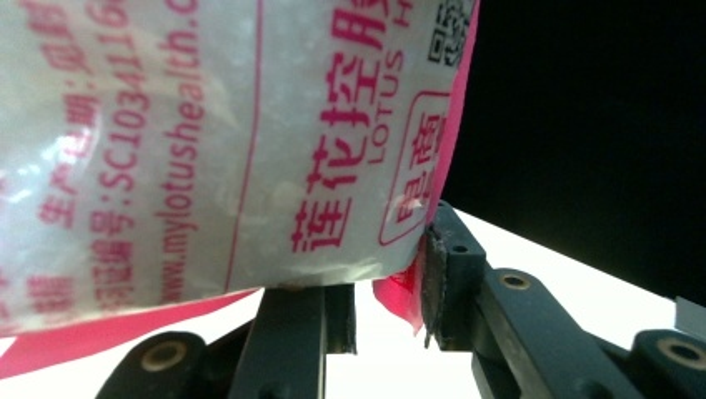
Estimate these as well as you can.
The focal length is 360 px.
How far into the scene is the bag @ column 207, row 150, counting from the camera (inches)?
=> 2.0in
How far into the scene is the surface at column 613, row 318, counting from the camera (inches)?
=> 9.3in
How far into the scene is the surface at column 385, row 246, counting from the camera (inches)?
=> 2.9in
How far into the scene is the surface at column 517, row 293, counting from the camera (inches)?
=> 2.7in
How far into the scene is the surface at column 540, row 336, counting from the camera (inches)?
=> 2.2in
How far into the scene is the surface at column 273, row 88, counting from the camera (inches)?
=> 1.9in
